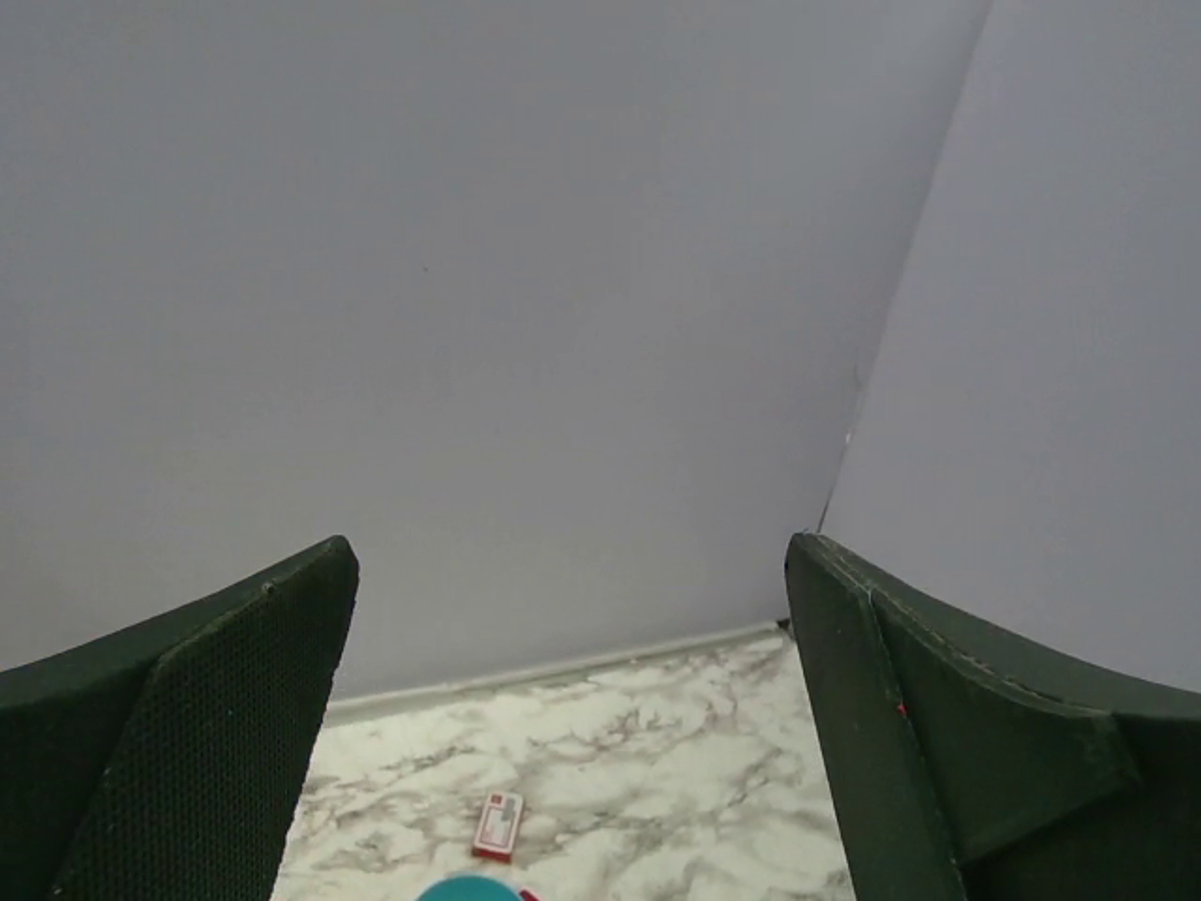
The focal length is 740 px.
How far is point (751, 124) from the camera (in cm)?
76.8
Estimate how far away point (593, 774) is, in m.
0.801
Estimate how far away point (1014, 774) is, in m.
0.069
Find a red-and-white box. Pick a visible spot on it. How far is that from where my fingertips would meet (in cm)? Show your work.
Where the fingertips would meet: at (571, 552), depth ~ 14.9 cm
Red-and-white box: at (494, 843), depth ~ 68.5 cm
Ahead = object depth - fingertip depth = 68.5 - 14.9 = 53.6 cm
Right of the fingertips ~ -9.9 cm
Down from the fingertips ~ 34.1 cm
Distance = sqrt(ahead**2 + right**2 + down**2) = sqrt(53.6**2 + (-9.9)**2 + 34.1**2) = 64.3 cm
